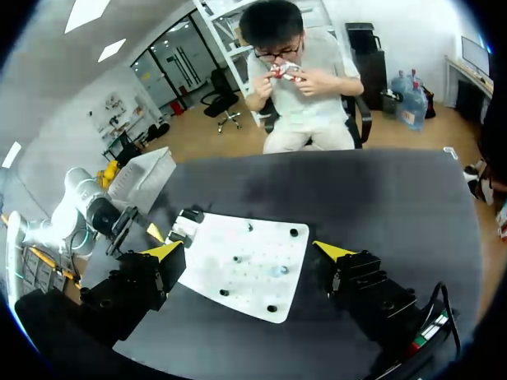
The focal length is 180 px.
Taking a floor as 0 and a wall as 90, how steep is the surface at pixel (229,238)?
Roughly 0 deg

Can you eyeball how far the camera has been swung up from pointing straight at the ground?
Roughly 45 deg

